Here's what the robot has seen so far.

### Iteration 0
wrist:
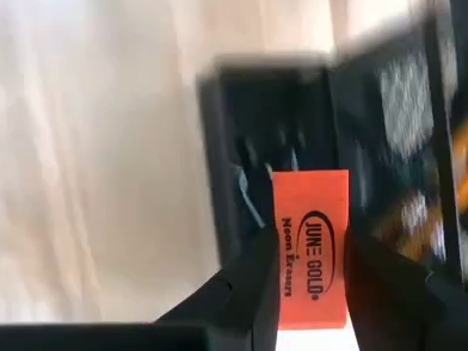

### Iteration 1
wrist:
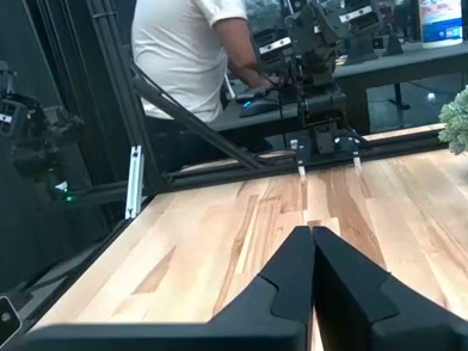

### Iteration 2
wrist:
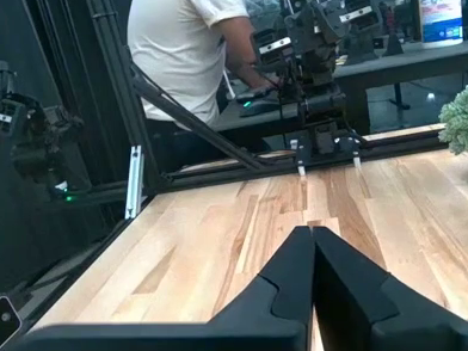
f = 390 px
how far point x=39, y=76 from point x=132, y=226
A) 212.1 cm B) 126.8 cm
A) 212.1 cm
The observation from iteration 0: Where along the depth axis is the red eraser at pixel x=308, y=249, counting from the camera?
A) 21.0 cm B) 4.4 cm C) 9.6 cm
C) 9.6 cm
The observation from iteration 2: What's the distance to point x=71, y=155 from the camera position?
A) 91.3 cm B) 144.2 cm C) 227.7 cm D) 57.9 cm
A) 91.3 cm
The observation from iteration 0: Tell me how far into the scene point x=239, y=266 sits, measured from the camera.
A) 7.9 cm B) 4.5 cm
A) 7.9 cm
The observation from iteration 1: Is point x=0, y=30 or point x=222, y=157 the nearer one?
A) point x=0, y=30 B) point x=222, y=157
B) point x=222, y=157
